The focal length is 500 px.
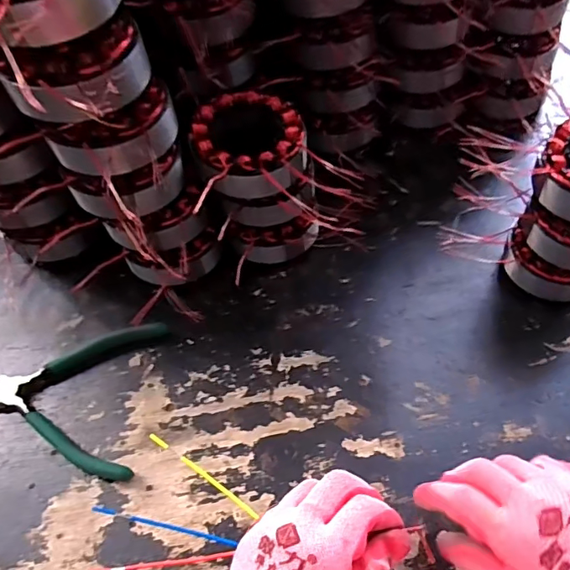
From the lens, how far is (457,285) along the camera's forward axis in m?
0.449

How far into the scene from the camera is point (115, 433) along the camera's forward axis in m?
0.393

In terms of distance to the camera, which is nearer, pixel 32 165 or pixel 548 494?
pixel 548 494

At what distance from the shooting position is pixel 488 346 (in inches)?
16.14

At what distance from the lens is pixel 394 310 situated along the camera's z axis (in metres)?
0.440

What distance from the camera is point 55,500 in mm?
362

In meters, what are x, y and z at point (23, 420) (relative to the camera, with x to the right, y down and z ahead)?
(-0.200, 0.110, 0.403)

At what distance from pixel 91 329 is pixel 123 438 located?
112mm

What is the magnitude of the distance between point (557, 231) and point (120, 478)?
0.375 metres

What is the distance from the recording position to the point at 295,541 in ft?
0.787

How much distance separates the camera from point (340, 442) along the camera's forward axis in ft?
1.201

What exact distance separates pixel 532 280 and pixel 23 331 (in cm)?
43.8

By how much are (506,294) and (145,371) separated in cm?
31.9

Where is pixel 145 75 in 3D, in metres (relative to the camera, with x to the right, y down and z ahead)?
(-0.085, -0.125, 0.378)

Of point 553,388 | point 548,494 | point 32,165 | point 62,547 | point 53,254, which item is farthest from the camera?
point 53,254

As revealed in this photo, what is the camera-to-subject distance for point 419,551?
0.306 meters

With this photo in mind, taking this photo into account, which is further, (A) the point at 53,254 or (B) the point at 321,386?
(A) the point at 53,254

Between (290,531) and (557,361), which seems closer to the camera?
(290,531)

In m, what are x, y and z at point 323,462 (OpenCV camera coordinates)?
(0.030, 0.134, 0.357)

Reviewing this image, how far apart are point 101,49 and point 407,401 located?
0.989ft

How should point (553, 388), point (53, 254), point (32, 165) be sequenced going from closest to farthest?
point (553, 388) → point (32, 165) → point (53, 254)

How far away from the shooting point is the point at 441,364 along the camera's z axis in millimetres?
401

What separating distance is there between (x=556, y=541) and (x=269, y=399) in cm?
23.6
